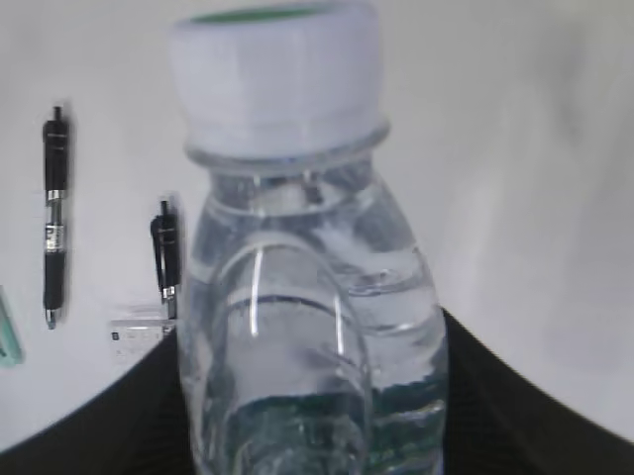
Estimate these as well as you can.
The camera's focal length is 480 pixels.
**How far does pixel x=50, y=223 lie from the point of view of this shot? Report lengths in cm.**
31.4 cm or so.

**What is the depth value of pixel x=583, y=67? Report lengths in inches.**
About 8.9 in from the camera.

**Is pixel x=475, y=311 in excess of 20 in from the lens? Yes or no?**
no

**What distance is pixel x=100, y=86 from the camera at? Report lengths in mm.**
The depth is 297 mm.

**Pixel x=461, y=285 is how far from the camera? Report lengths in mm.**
Looks like 257 mm.

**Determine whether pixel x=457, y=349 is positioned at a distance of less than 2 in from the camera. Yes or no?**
no

